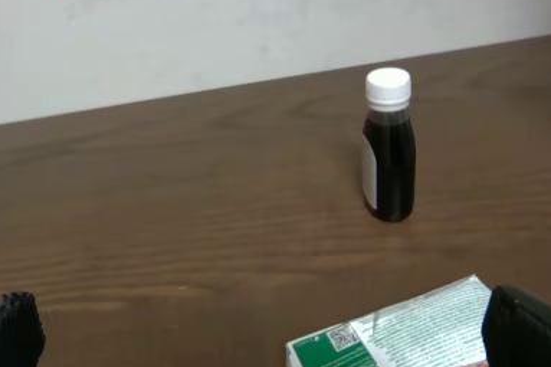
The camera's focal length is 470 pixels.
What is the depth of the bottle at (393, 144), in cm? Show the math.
Real size ≈ 3.5 cm
Endpoints: (362, 143), (413, 145)
Size in the image = √((413 − 362)² + (145 − 143)²) = 51 px
Depth = focal length × real size / size in the image = 470 × 3.5 / 51 = 32.3 cm
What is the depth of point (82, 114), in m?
0.617
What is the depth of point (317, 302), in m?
0.305
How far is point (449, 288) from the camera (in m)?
0.266
